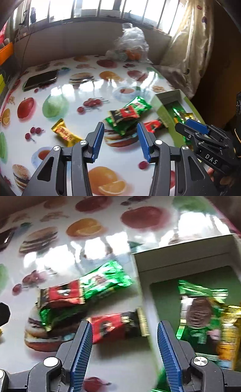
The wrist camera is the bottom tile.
From the surface at x=101, y=389, how far is the surface at x=46, y=304, in millimeters? Just the number.
121
Report the point-to-point distance between the surface at x=169, y=317 and the surface at x=240, y=300. In millimeters, please. Just the number.
91
Guess how far the surface at x=86, y=250 is from the lens. In millimeters, please. Just the number.
308
